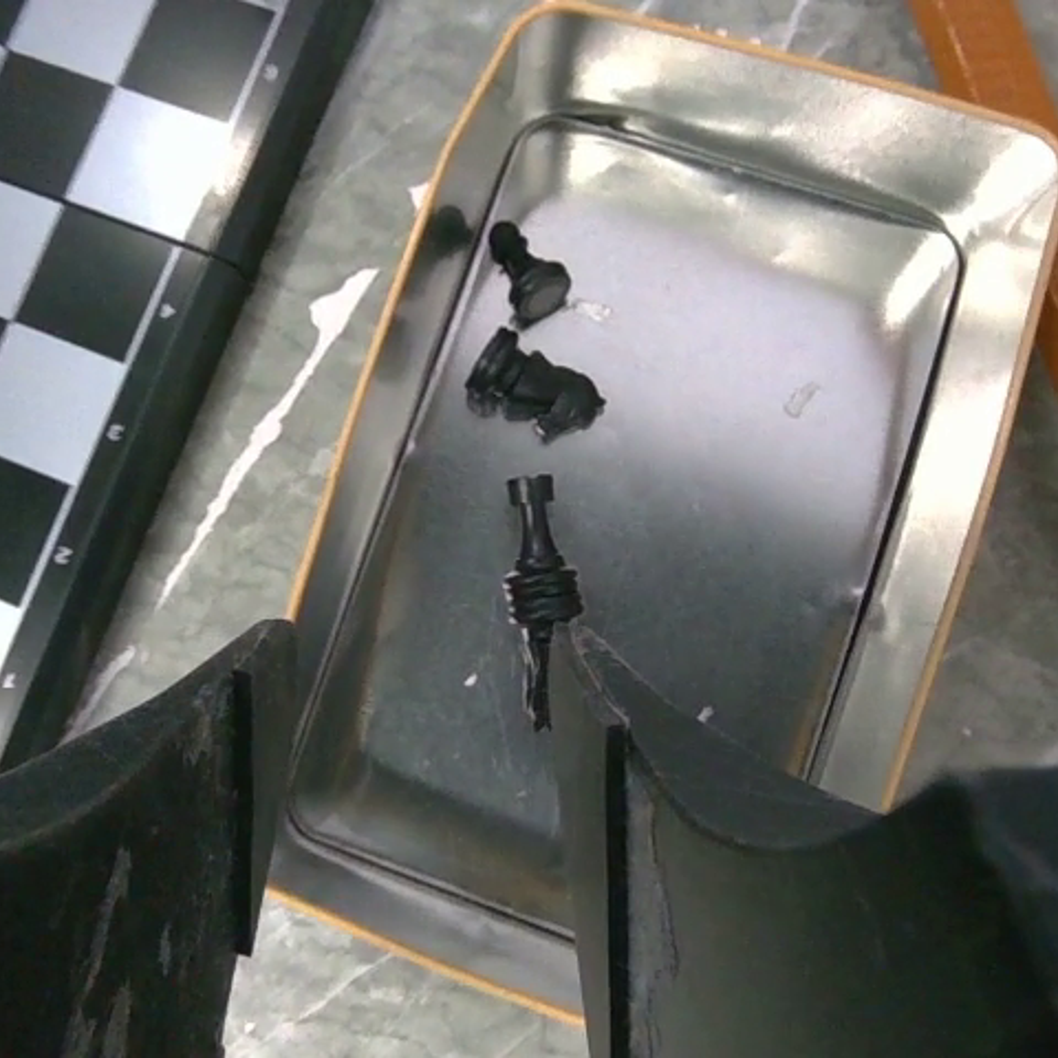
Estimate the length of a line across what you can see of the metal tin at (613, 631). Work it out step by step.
Actual span ≈ 19.2 cm
Edge pixels: (498, 988), (797, 61)
Span in the image = √((797 − 498)² + (988 − 61)²) = 974 px
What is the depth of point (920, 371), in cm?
22.6
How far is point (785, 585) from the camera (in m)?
0.22
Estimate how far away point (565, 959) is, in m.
0.21
